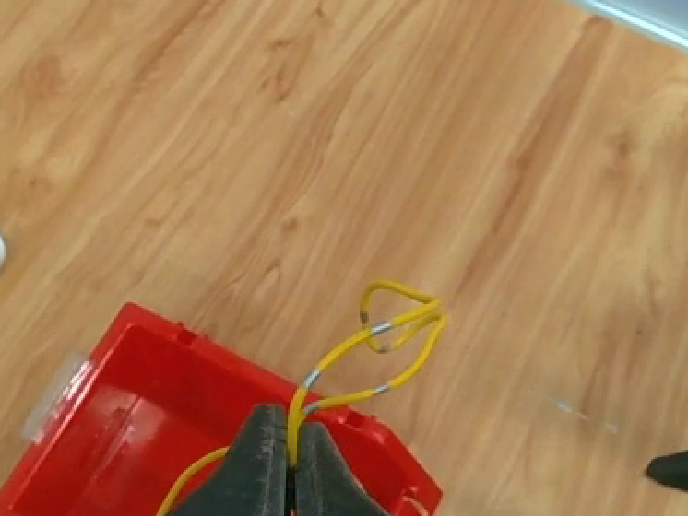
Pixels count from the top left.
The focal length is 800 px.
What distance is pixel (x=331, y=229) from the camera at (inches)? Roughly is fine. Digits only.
20
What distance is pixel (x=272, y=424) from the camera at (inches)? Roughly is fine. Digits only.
5
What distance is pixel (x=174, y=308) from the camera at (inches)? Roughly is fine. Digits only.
18
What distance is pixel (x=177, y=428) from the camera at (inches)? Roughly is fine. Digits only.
17
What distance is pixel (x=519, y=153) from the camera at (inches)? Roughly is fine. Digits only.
21
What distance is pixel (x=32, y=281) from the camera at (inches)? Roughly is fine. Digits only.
18
